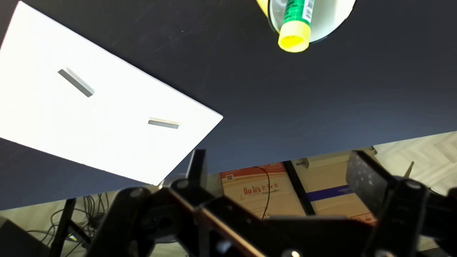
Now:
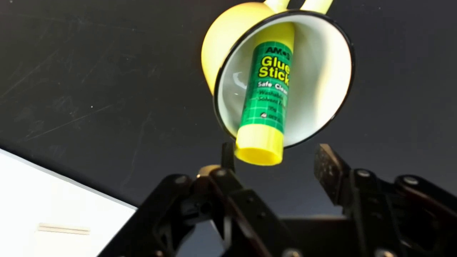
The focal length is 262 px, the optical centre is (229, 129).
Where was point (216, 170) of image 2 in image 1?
on the gripper
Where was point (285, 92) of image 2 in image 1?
[315, 5]
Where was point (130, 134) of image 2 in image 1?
[206, 50]
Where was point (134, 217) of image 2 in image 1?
on the gripper
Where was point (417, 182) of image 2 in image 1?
on the gripper
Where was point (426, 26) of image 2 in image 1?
out of view
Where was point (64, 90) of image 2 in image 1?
[166, 20]
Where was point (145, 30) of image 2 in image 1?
out of view
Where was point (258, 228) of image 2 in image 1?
on the gripper
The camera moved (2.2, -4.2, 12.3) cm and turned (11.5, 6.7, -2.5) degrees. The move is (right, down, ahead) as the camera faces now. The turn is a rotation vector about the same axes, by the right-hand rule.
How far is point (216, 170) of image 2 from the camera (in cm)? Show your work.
Same point in image 1: it moves with the camera, so can't triangulate
Depth ≈ 12.6 cm
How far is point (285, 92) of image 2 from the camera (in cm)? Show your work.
Same point in image 1: (315, 5)
Lens distortion: small
Without the rotation = (315, 5) rotated by (-11.5, -6.7, 2.5) degrees = (281, 70)
Parallax in y = 70 − 92 = -22 px
Pixels from centre = 70 − 129 = -59 px
Depth = (focal length × move down − pixels from centre × move ahead) / parallax = (262 × (-4.2) − (-59) × 12.3) / (-22) = (-1100.4 − (-725.7)) / (-22) = -374.7 / (-22) = 17.0 cm
